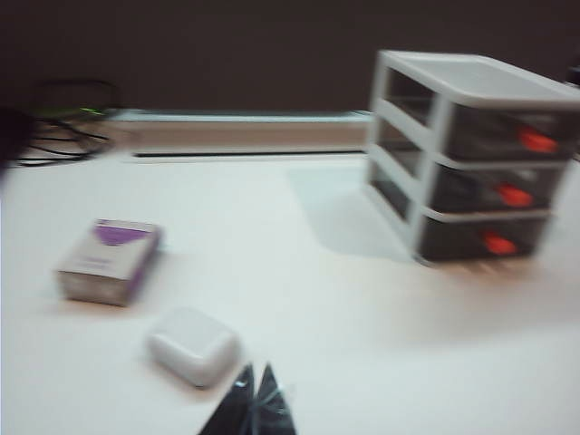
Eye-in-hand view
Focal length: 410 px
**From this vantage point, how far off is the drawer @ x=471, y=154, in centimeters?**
About 33.3 centimeters.

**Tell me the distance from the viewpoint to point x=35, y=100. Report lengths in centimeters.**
Roughly 57.6 centimeters.

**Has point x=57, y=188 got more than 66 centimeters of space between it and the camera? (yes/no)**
No

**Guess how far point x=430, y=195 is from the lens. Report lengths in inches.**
I'd say 14.2 inches.

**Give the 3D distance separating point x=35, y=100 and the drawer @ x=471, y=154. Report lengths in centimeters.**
My estimate is 57.2 centimeters.

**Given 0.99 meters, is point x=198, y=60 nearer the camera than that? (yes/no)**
Yes

